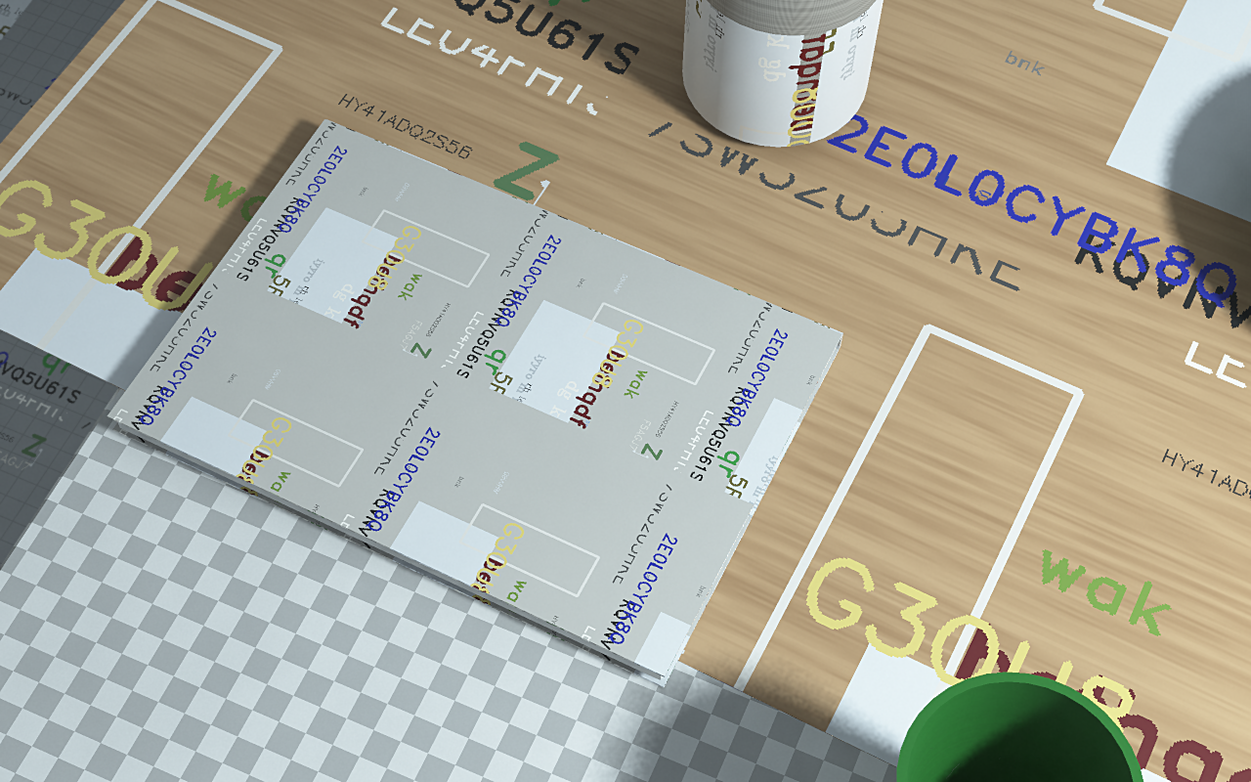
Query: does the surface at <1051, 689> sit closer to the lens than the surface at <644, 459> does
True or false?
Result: True
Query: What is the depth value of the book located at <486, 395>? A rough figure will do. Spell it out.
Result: Six hundred seventy-six millimetres
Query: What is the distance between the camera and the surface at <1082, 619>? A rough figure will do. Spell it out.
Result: Six hundred forty-six millimetres
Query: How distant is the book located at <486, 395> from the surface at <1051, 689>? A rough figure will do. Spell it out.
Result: Two hundred thirty millimetres
